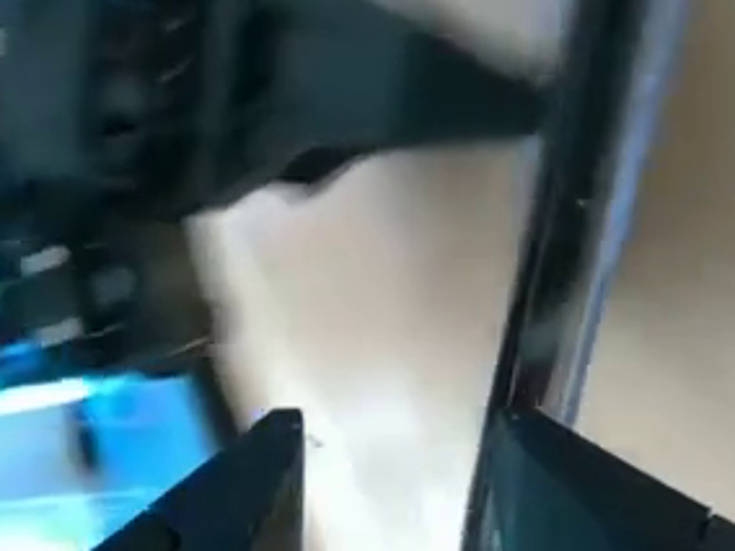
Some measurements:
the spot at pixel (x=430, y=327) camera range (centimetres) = 30.8
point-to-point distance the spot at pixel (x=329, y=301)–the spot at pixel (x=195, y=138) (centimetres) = 19.1
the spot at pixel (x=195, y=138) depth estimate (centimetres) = 19.3
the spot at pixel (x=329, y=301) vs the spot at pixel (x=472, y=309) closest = spot at pixel (x=472, y=309)
